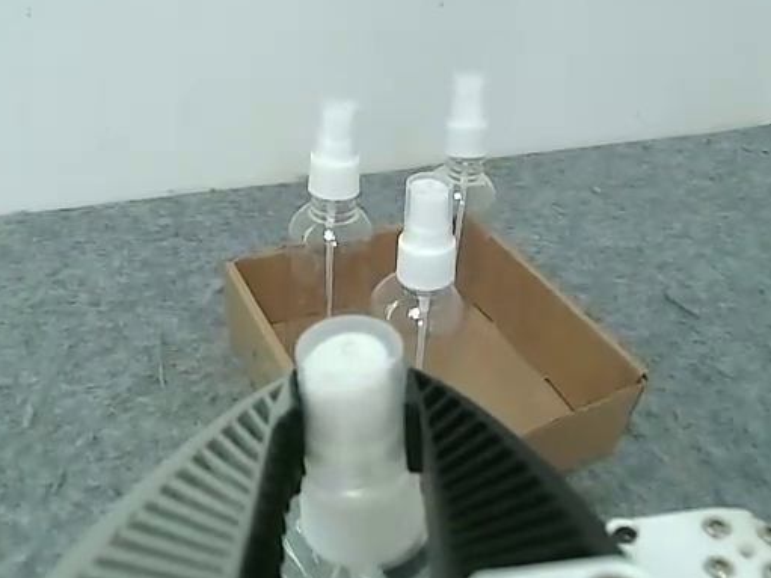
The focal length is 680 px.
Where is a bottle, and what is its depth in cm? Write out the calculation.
Position in the image: (329, 233)
Edge pixels: (290, 224), (372, 225)
Span in pixels = sqrt((372 - 290)^2 + (225 - 224)^2) = 82 px
Physical span ≈ 3.7 cm
Depth = focal length * physical span / span in pixels = 680 * 3.7 / 82 = 30.7 cm
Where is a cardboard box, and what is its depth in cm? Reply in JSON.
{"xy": [543, 368], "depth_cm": 37.1}
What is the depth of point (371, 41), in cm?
47.8
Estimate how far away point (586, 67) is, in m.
0.573
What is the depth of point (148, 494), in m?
0.091
